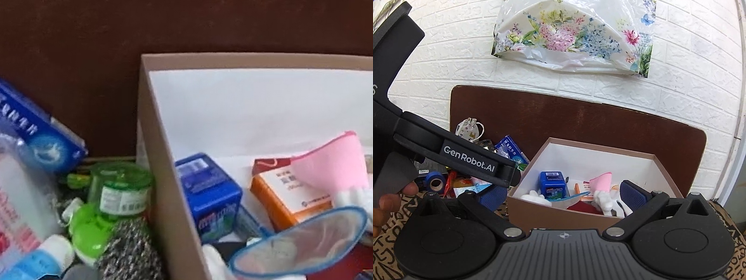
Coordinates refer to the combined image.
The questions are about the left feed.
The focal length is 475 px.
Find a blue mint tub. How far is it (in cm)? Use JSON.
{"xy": [210, 188], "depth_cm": 37.7}
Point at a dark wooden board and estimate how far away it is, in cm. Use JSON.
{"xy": [130, 1], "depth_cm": 38.6}
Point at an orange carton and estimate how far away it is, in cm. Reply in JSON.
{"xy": [285, 201], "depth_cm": 39.9}
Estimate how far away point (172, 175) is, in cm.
28.9
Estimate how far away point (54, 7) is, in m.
0.370
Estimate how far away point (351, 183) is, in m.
0.369
